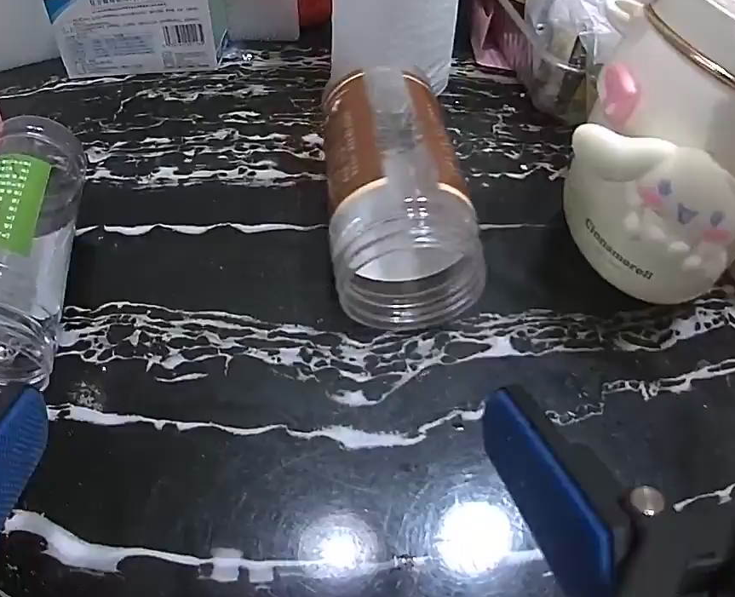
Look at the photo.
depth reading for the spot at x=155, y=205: 10.0 in
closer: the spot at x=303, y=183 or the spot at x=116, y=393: the spot at x=116, y=393
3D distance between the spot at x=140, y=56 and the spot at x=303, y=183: 6.6 in
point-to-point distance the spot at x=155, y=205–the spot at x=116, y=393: 4.2 in
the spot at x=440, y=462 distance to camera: 7.6 in
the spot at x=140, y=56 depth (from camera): 12.2 in
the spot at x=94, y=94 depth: 12.1 in
